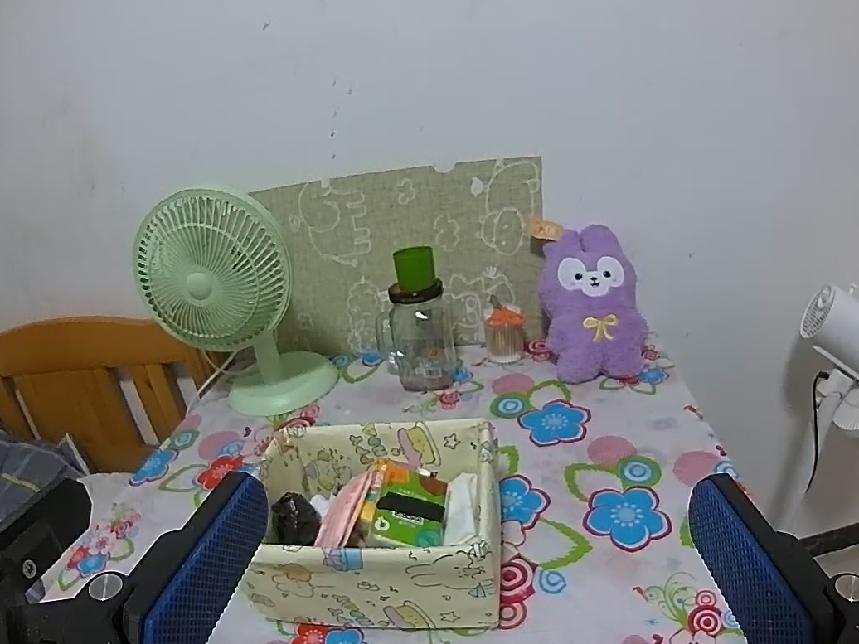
Prompt: Estimate the distance between the camera and the green desk fan. Reply in plain English.
Response: About 52.4 cm from the camera.

Prompt: Tell me how far into the scene the cream cartoon-print fabric box sits, measured from the camera. Reply in plain English.
Response: Approximately 31.1 cm.

Prompt: For a 20 cm opening, is the purple plush rabbit narrow enough? Write 1 for yes and 0 for no.
Response: 1

Prompt: how far away is the purple plush rabbit from the camera in this shot
Reply in plain English.
Response: The camera is 66.2 cm from the purple plush rabbit.

